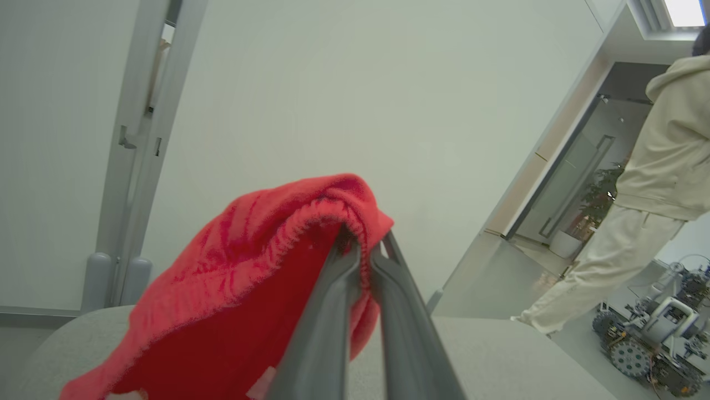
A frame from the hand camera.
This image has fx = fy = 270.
How far is the point at 322,93 located from the person at 648,183? Reply in plain English.
The actual distance between the point at 322,93 and the person at 648,183 is close to 135.8 cm.
How much is the distance from the point at 460,160 to the point at 241,38? Reply in plain English.
Straight-line distance, the point at 460,160 to the point at 241,38: 64.9 cm.
Given the person at 648,183 and the point at 303,19, return the one closer to the camera. Reply in plain English.
Of the person at 648,183 and the point at 303,19, the one in front from the camera's view is the point at 303,19.
Nearer to camera: the point at 618,154, or the point at 322,93? Reply in plain English.
In the comparison between the point at 618,154 and the point at 322,93, the closer to the camera is the point at 322,93.
